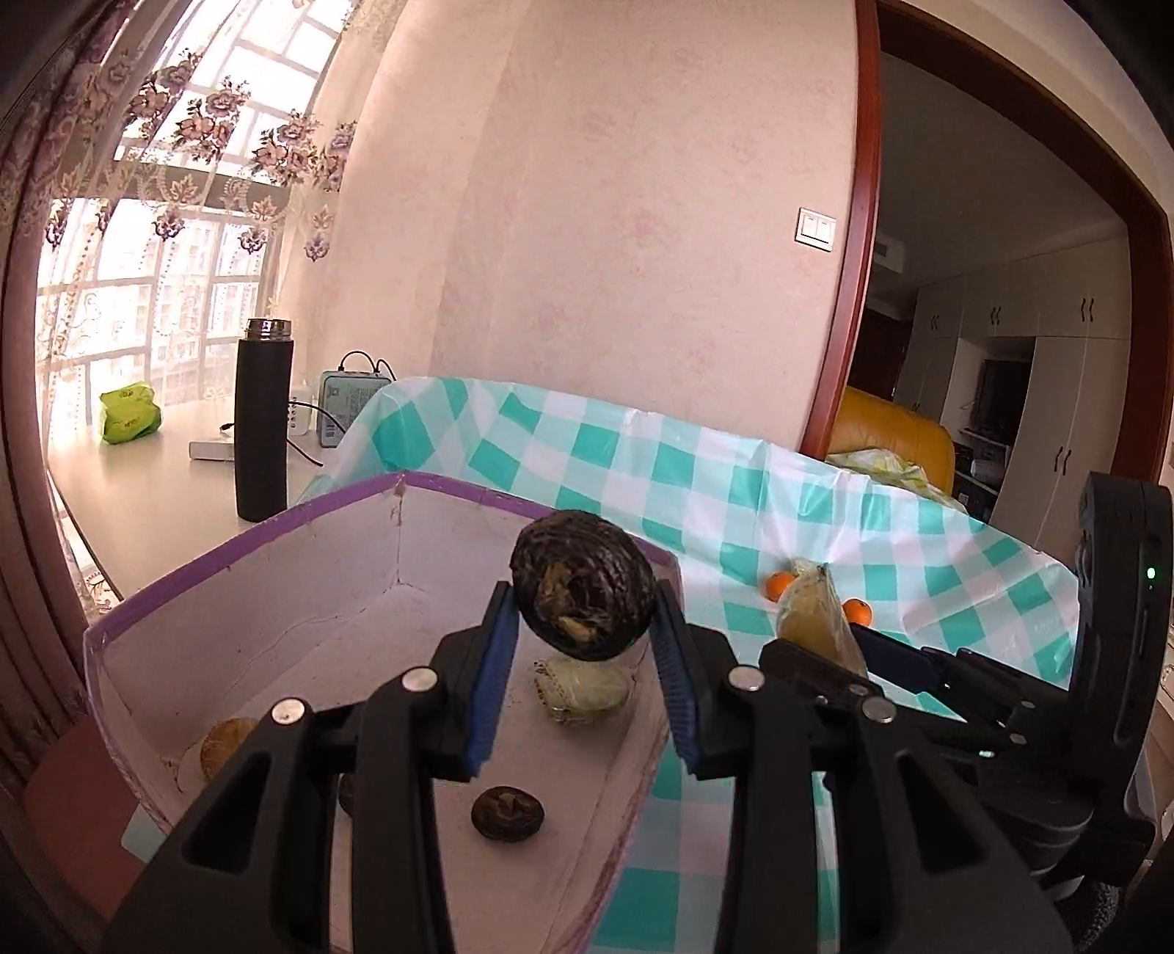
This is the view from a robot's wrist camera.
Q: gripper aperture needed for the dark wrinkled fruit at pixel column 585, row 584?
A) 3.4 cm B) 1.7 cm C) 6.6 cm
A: A
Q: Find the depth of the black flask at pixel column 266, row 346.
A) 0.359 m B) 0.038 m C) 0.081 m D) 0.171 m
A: A
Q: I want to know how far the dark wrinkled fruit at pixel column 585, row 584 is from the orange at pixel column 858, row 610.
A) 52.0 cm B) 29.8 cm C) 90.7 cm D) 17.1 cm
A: A
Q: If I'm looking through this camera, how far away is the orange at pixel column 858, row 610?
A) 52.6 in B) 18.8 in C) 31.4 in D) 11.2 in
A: B
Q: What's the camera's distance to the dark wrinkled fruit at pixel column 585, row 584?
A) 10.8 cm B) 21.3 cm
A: A
